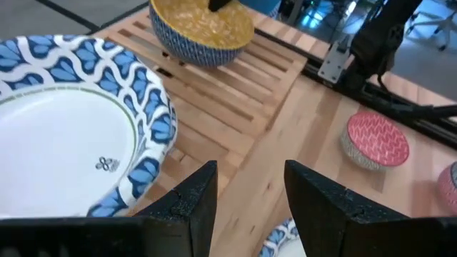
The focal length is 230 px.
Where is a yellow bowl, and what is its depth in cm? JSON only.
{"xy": [200, 28], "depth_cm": 31.5}
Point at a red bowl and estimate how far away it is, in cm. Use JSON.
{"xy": [377, 140], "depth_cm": 47.3}
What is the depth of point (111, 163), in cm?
19.5
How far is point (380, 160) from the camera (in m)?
0.42
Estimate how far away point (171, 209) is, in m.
0.06
